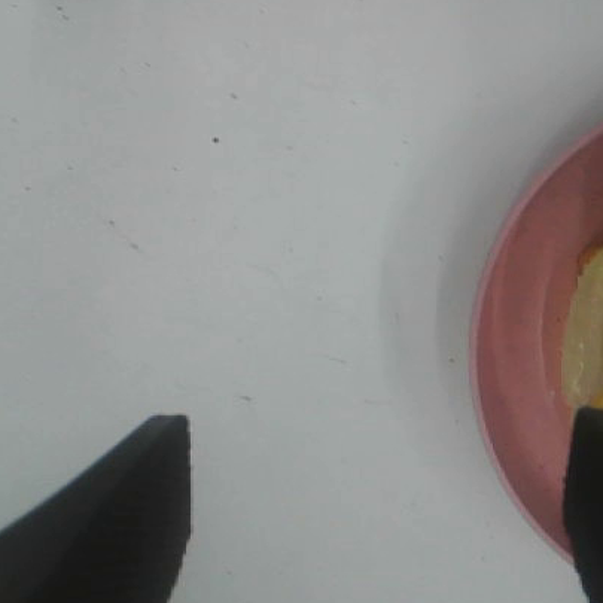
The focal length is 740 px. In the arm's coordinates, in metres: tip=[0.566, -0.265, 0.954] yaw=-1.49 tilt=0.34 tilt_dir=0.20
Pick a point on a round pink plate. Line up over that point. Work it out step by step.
Round pink plate: at (582, 200)
Where the gripper would land: (386, 332)
Offset right in the image: about 0.077 m
Offset up in the image: about 0.055 m
Image right, in the arm's axes = (cos(yaw), sin(yaw)) = (cos(-1.49), sin(-1.49)) = (0.081, -0.997)
Image up, in the arm's axes = (-sin(yaw), cos(yaw)) = (0.997, 0.081)
Move = offset right * image right + offset up * image up = 0.077 * (0.081, -0.997) + 0.055 * (0.997, 0.081) = (0.061, -0.072) m
New position = tip + move = (0.566, -0.265) + (0.061, -0.072) = (0.627, -0.337) m
Length of the move = sqrt(0.061^2 + (-0.072)^2) = 0.094 m
Lined up before the move (within 0.02 m)? 0.094 >= 0.02, so no
